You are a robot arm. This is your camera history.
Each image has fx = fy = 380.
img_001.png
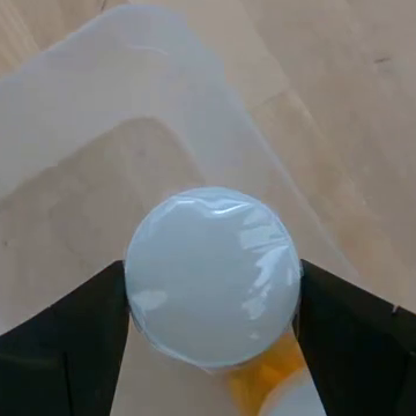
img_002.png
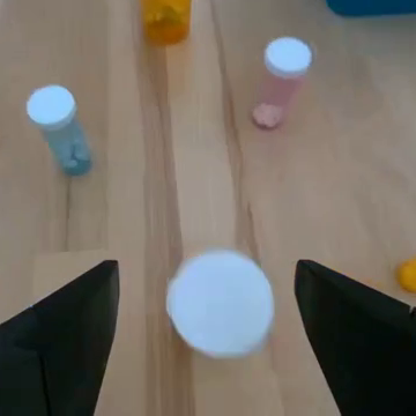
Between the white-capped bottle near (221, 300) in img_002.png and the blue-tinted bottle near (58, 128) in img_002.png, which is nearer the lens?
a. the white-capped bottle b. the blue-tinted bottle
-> a.
